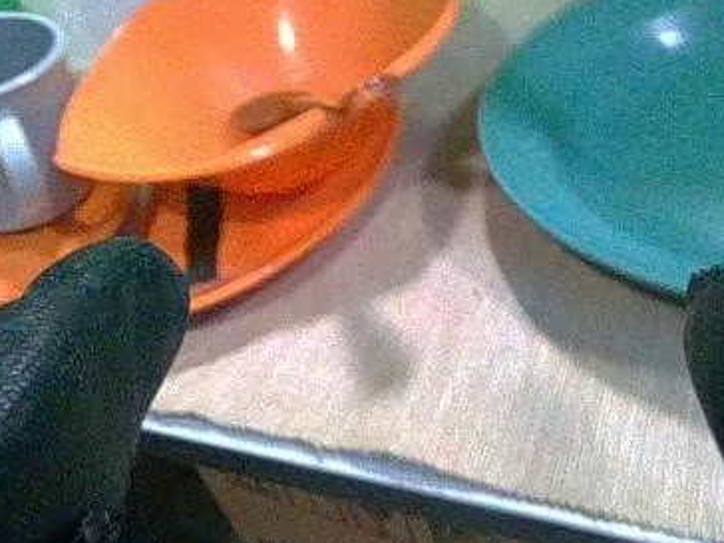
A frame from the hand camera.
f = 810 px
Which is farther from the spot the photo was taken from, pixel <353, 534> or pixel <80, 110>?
Pixel <353, 534>
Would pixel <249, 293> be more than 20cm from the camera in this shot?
Yep
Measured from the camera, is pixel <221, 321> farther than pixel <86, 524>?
Yep
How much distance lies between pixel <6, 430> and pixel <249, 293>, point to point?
Around 24cm
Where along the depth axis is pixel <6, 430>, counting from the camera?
Around 6cm
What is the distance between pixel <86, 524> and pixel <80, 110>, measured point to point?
Around 29cm
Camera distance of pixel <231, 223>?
Around 33cm
